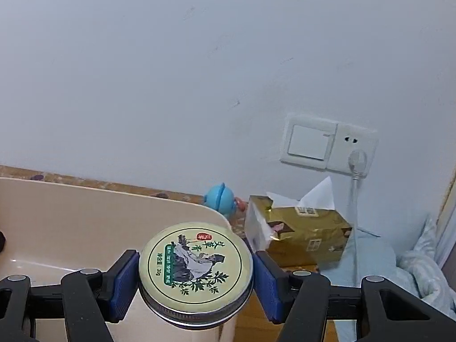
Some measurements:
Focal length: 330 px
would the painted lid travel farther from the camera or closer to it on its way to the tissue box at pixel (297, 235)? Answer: Farther
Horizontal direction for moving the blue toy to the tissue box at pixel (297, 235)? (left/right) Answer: Right
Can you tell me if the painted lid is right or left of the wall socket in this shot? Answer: Left
